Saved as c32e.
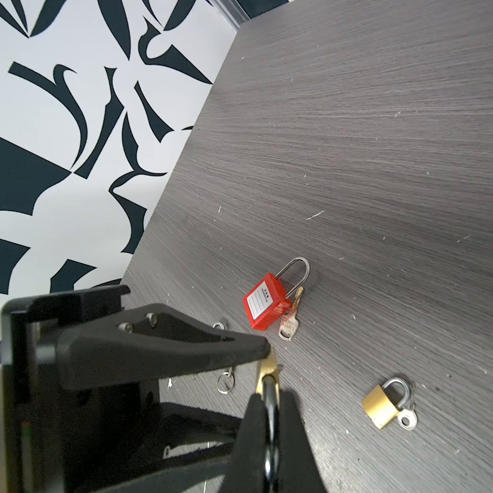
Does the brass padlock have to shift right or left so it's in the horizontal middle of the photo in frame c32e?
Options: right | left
left
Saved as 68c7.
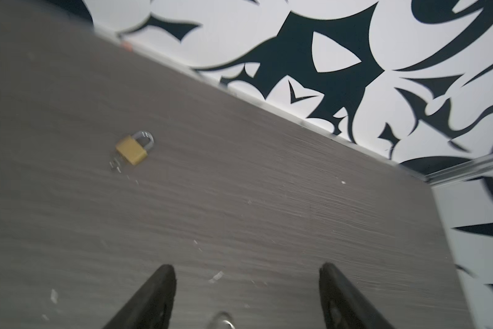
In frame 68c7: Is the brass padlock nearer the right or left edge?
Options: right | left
left
